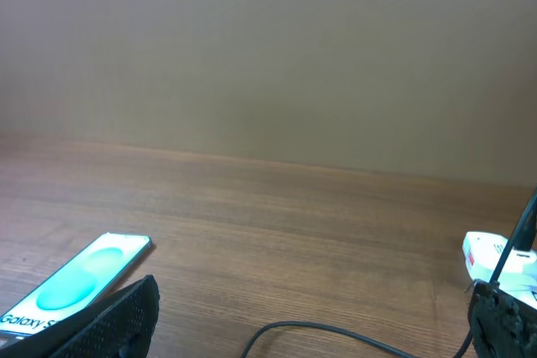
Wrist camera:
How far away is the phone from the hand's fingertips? 34.8 centimeters
